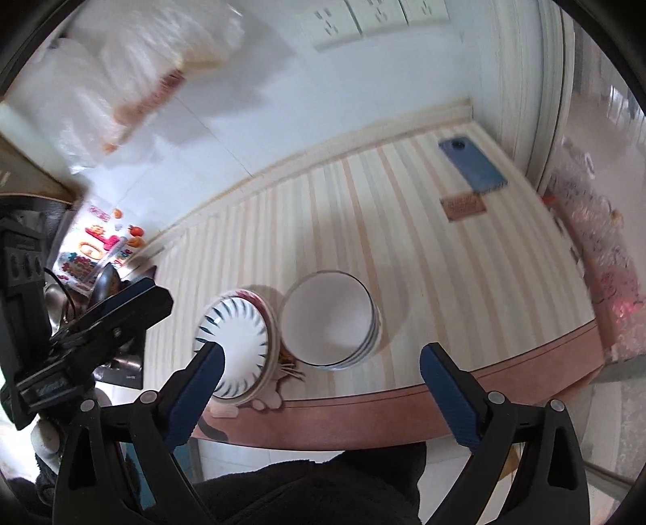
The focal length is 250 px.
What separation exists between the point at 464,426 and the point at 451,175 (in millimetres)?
433

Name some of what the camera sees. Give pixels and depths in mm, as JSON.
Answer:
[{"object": "blue phone", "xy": [472, 164], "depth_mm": 364}, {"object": "small brown card", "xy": [462, 206], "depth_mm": 350}, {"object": "striped table", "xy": [424, 283], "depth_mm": 334}]

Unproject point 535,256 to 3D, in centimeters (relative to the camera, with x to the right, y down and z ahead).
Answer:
(31.9, -2.6, 26.8)

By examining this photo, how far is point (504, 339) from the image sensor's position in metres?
0.254

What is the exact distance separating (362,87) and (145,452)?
0.539m

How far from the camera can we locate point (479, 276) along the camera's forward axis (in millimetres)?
300

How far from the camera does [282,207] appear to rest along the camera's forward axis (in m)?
0.519

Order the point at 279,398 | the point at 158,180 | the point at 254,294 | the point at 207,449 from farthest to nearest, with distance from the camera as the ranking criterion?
the point at 207,449
the point at 158,180
the point at 254,294
the point at 279,398

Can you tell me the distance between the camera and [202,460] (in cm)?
114.5

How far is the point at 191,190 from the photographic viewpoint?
547 millimetres

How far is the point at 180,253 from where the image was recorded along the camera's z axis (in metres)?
0.634

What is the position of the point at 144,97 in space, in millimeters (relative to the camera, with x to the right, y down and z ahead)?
(-274, -275, 236)

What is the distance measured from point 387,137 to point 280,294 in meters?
0.399

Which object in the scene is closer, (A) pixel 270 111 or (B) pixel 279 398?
(B) pixel 279 398

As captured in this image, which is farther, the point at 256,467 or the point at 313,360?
the point at 256,467

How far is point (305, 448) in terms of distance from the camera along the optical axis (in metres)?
0.303

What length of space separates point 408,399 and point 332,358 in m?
0.129

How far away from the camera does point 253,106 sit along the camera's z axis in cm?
38.7
